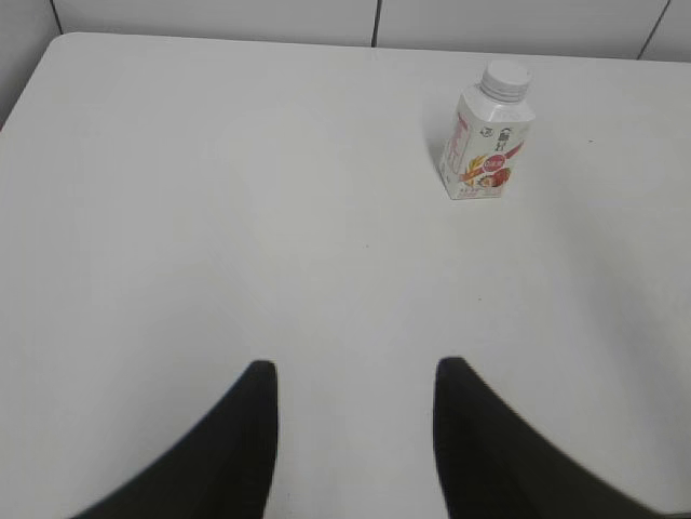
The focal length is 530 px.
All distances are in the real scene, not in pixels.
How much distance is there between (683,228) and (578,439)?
261 millimetres

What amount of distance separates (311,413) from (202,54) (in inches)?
18.72

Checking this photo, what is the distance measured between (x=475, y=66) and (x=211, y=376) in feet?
1.665

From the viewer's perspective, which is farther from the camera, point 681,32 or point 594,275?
point 681,32

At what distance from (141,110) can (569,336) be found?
1.528 feet

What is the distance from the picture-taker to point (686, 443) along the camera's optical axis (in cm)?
35.7

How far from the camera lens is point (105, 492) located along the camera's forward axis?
31.4 cm

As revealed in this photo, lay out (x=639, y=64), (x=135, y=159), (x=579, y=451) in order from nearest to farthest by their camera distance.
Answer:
(x=579, y=451)
(x=135, y=159)
(x=639, y=64)

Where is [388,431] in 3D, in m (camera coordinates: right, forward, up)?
(0.028, 0.349, -0.124)

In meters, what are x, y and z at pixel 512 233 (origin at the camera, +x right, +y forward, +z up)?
(0.151, 0.481, 0.008)

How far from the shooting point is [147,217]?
462 millimetres

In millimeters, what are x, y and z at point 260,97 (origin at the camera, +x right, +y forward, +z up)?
(-95, 596, 161)

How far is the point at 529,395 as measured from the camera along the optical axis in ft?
1.225

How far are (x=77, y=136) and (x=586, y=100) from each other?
56.7cm

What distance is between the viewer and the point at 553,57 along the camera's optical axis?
0.700 meters

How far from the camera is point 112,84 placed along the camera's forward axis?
0.591m

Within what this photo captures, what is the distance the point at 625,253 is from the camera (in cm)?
47.2

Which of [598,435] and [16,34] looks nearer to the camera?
[598,435]

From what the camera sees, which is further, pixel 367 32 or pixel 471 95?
pixel 367 32

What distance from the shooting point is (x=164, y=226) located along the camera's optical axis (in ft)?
1.497

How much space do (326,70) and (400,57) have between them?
0.101 metres

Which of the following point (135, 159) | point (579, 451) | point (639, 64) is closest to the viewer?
point (579, 451)

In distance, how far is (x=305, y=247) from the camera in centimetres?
45.1
